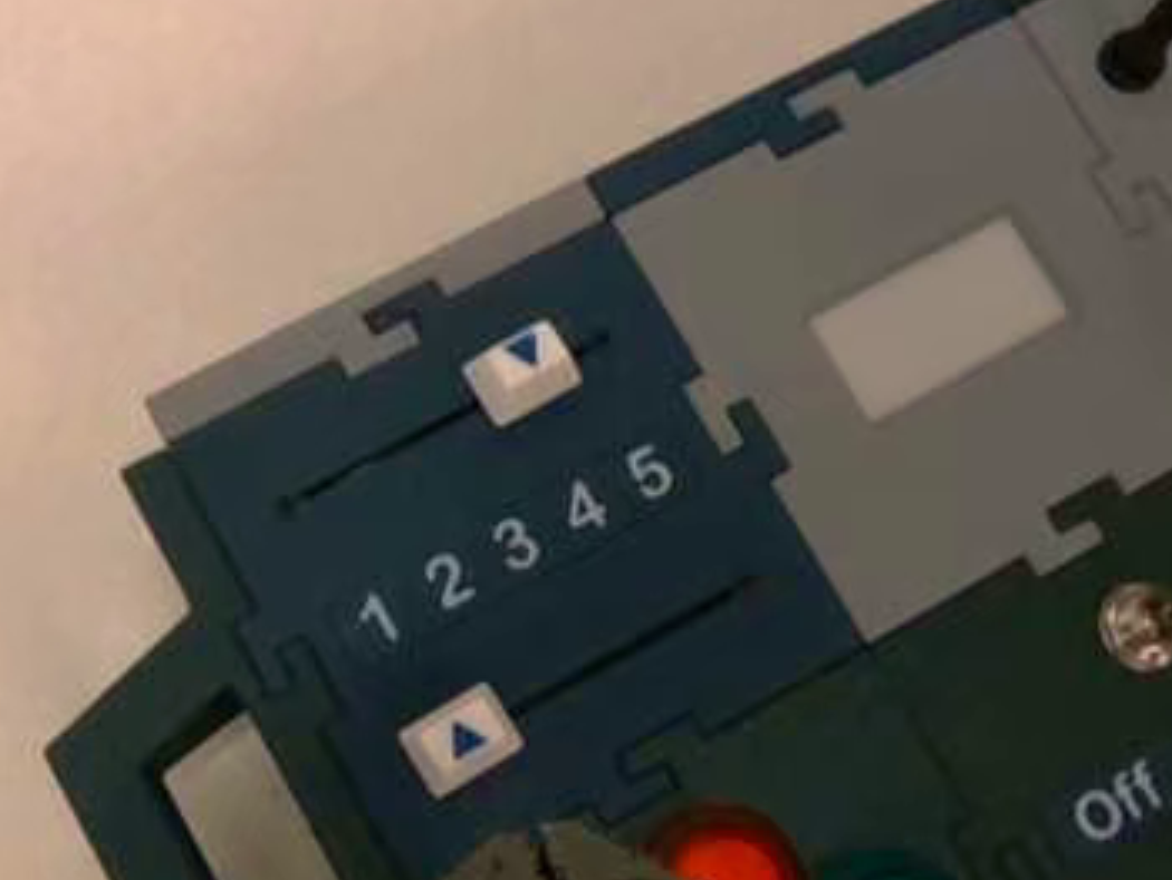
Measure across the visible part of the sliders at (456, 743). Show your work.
Actual span ≈ 2.0 cm
Endpoints: (416, 768), (507, 712)
Span in the image = √((507 - 416)² + (768 - 712)²) = 107 px
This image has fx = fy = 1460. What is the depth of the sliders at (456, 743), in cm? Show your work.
Distance = focal length × actual span / span in the image = 1460 × 2.0 / 107 = 27.3 cm
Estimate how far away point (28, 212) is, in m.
0.354
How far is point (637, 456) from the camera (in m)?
0.286
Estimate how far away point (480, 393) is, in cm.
28.1
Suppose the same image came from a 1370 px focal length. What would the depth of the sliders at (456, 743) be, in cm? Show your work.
Distance = focal length × actual span / span in the image = 1370 × 2.0 / 107 = 25.6 cm
